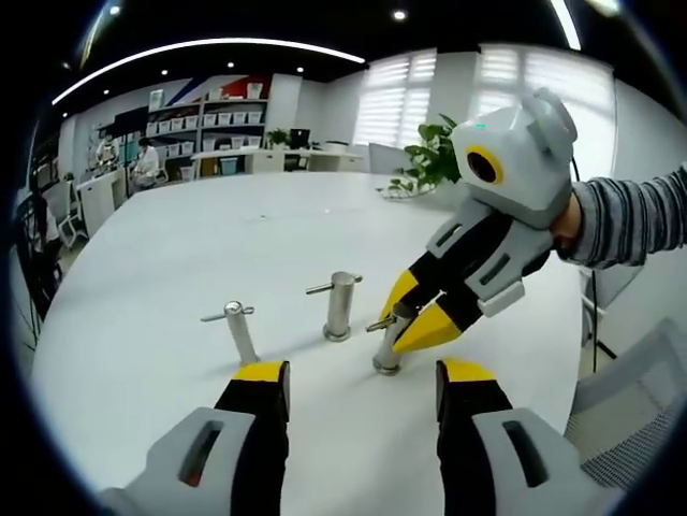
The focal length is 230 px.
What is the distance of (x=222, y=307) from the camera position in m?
0.212

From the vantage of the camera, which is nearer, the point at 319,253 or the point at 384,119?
the point at 319,253

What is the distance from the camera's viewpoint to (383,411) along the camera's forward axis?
0.482ft

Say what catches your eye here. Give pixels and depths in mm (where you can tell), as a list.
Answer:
- thin cotter pin [323, 287]
- end pin [385, 355]: 171 mm

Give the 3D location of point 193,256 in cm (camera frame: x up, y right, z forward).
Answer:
(1.0, -25.2, 28.4)

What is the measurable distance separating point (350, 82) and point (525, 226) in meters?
5.133

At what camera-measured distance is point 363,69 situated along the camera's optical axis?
327.5 cm

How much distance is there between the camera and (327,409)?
0.143 metres

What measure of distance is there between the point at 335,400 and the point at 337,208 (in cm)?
49.0

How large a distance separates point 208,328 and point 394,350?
0.176m

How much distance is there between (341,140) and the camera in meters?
4.152

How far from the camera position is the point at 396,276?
320 millimetres

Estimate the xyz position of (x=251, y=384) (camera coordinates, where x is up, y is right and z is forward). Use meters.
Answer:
(-0.050, -0.043, 0.077)

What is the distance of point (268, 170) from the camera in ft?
8.136

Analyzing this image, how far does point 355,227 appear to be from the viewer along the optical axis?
0.469 metres

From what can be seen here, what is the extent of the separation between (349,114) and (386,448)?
483.1 centimetres

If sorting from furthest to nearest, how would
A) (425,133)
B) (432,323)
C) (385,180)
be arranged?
(385,180) > (425,133) > (432,323)

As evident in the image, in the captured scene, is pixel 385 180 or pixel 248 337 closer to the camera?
pixel 248 337
